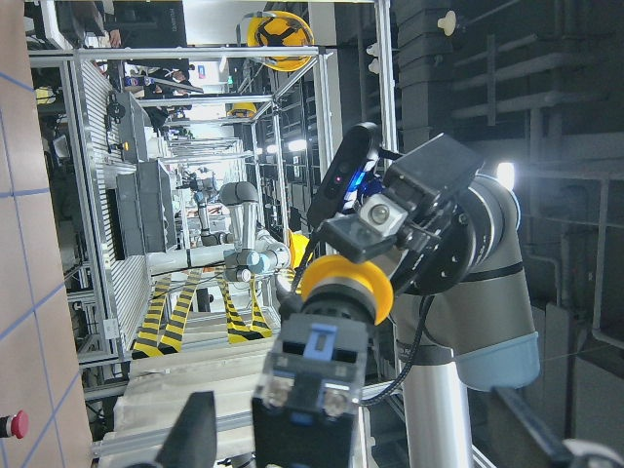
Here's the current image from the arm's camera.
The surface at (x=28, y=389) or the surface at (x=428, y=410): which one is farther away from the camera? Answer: The surface at (x=28, y=389).
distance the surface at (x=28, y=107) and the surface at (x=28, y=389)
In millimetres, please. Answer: About 633 millimeters.
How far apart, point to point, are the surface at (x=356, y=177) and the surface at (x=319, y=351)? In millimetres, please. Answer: About 162 millimeters.
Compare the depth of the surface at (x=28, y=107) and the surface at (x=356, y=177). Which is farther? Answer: The surface at (x=28, y=107).
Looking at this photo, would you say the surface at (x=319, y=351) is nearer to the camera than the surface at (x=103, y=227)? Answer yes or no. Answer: Yes.
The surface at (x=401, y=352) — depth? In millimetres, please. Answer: About 526 millimeters.
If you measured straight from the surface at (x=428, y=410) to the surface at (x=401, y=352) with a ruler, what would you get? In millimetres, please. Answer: About 72 millimeters.
